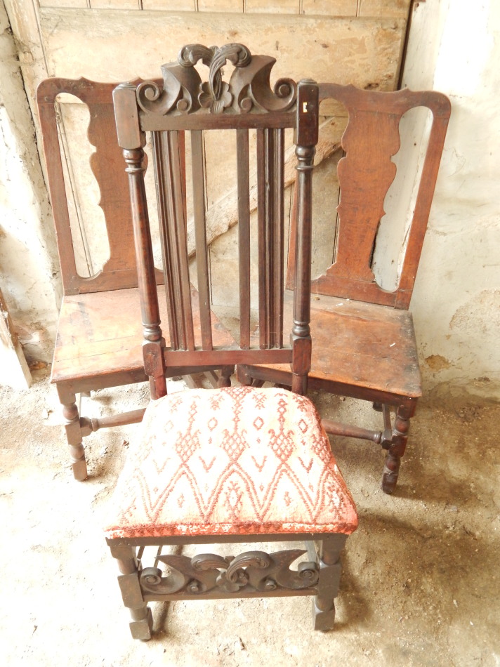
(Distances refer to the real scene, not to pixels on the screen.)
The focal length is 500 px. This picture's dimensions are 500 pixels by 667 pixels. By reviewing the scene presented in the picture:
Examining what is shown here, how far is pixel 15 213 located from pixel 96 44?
0.72 m

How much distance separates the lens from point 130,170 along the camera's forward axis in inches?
44.3

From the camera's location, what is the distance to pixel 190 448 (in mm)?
1170

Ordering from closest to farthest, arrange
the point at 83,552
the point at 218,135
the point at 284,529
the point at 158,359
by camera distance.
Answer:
the point at 284,529 → the point at 158,359 → the point at 83,552 → the point at 218,135

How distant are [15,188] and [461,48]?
166 cm

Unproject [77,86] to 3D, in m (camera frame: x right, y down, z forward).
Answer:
(-0.54, -0.77, 1.56)

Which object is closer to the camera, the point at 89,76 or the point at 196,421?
the point at 196,421

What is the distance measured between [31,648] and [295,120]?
1521 mm

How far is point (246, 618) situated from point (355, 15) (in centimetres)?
197

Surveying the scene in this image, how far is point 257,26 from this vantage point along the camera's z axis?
1.74 m

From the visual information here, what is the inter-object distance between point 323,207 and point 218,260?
506 mm

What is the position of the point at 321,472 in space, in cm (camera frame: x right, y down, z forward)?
(16, 31, 113)

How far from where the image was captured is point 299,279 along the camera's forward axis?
122 centimetres

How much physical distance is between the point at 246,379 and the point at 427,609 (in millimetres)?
858

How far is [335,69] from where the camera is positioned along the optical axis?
5.94ft

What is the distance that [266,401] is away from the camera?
1.29 meters

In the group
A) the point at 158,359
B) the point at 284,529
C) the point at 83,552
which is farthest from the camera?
the point at 83,552

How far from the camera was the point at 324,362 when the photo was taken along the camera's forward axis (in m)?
1.58

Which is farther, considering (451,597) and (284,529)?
(451,597)

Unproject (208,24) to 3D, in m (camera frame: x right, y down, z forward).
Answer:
(-0.14, -1.07, 1.74)

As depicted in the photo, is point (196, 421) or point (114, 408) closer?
point (196, 421)

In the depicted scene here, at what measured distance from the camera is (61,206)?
5.57 ft

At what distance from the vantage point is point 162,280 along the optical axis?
75.5 inches
